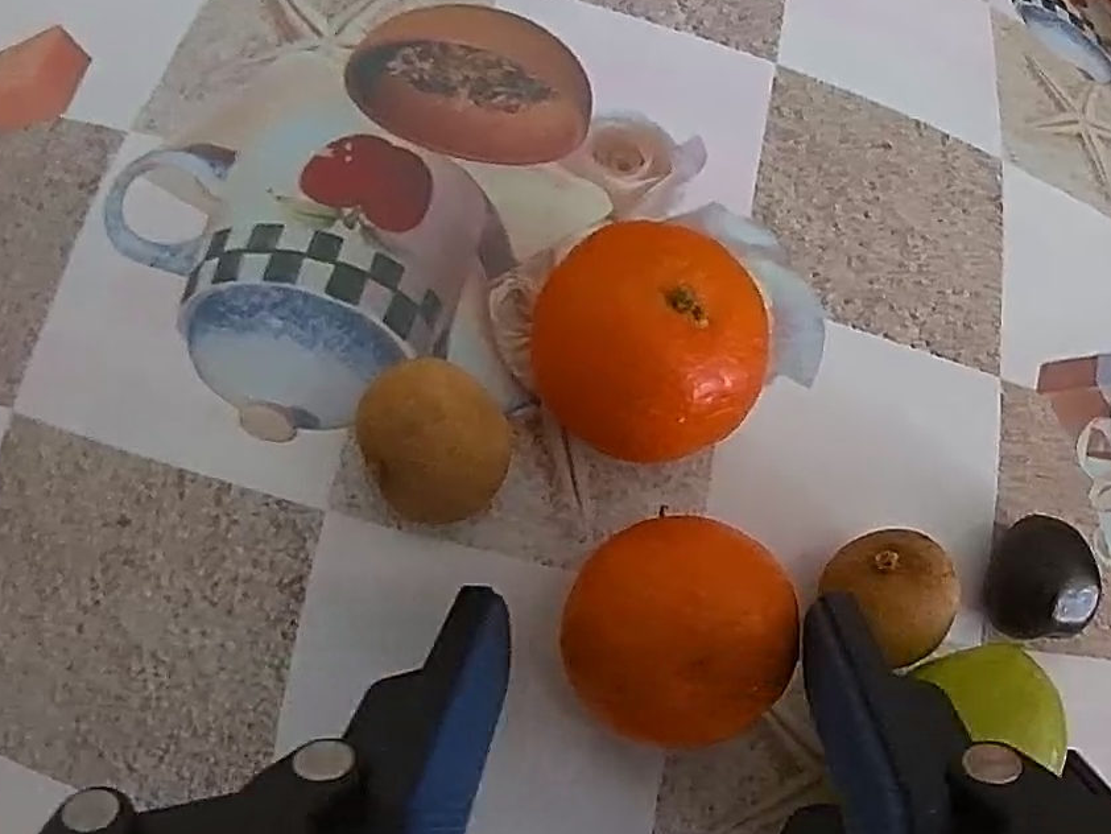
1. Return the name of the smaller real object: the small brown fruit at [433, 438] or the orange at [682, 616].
the small brown fruit
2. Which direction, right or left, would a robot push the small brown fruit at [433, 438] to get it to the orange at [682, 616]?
right
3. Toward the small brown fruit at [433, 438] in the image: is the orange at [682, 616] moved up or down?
up
